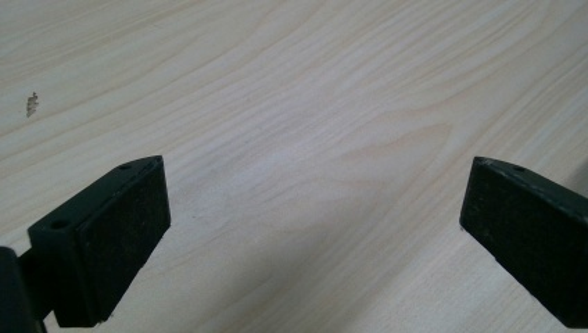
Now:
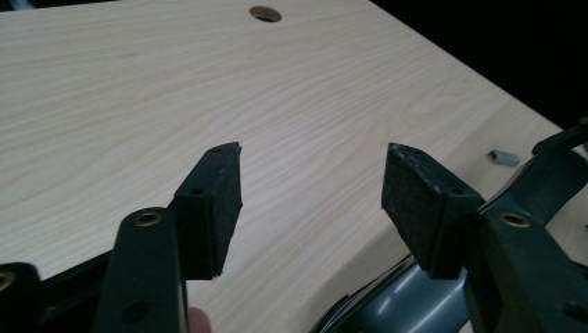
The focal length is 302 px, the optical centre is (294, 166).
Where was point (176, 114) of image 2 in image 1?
out of view
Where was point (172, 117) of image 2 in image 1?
out of view
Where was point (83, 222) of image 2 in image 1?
[270, 89]
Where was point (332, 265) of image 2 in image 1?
[581, 148]
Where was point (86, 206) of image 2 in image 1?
[267, 71]
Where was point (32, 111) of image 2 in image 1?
out of view
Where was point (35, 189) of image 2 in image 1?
[210, 53]
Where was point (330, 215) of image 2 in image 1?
[566, 86]
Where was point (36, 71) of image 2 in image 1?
out of view
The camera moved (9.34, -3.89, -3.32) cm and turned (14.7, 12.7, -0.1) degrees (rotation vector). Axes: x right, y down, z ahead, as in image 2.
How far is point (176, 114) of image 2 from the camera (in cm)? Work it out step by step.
In image 1: out of view, so can't triangulate
Depth by eye ≈ 28.9 cm
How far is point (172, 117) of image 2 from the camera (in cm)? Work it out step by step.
In image 1: out of view, so can't triangulate
Depth by eye ≈ 28.6 cm
